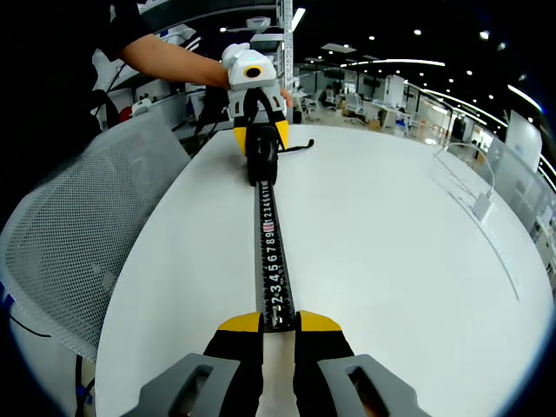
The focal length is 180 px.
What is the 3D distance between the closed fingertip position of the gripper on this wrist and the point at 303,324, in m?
0.04

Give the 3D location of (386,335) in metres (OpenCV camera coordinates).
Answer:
(0.087, 0.096, 0.112)

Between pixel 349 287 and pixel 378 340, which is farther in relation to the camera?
pixel 349 287

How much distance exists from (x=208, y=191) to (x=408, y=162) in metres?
0.47

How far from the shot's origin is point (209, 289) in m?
0.15

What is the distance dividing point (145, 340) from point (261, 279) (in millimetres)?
125

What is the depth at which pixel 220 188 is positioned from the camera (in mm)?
272

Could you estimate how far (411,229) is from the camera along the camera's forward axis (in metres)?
0.20

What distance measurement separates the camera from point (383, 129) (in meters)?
3.45

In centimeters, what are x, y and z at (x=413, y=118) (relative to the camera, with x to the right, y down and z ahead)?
(348.5, -265.5, 333.5)

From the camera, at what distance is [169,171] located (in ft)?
1.05

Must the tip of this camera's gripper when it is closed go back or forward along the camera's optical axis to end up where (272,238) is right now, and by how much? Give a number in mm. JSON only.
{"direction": "forward", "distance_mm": 56}

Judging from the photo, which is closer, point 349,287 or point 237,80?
point 349,287

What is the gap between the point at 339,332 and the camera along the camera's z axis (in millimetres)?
75

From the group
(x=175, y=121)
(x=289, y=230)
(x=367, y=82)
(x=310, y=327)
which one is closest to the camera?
(x=310, y=327)

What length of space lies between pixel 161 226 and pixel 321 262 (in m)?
0.20

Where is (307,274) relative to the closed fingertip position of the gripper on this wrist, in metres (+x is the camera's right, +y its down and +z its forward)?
(0.020, -0.012, 0.037)

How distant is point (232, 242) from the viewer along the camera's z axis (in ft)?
0.62

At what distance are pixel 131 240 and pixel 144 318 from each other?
14.2 centimetres

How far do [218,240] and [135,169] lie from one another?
0.709 feet

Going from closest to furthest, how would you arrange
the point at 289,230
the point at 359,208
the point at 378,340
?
the point at 378,340 < the point at 289,230 < the point at 359,208

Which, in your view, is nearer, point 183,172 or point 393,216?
point 393,216

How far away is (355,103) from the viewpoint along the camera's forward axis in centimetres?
379.6

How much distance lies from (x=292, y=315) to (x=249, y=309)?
0.129 feet

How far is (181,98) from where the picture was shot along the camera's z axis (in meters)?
1.04

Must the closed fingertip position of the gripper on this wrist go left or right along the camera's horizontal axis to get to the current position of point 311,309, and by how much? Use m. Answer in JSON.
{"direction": "right", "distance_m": 0.021}

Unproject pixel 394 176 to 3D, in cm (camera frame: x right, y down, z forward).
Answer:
(22.8, -8.6, 31.2)
